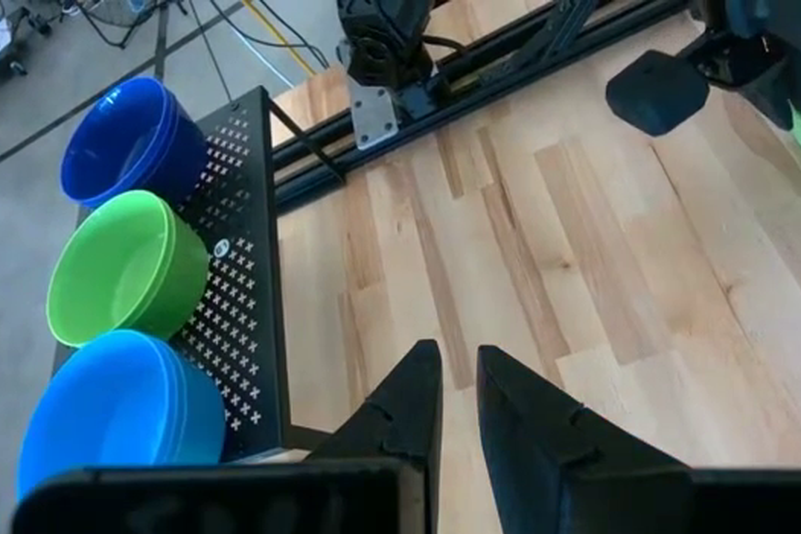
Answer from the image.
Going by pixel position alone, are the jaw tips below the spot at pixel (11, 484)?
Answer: no
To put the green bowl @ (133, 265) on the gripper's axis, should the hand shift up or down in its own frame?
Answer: down
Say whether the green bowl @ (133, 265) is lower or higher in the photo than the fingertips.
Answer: higher
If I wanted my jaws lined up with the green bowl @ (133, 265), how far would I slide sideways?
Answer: 9.7 inches left
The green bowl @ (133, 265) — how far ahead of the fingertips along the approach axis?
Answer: 11.3 inches
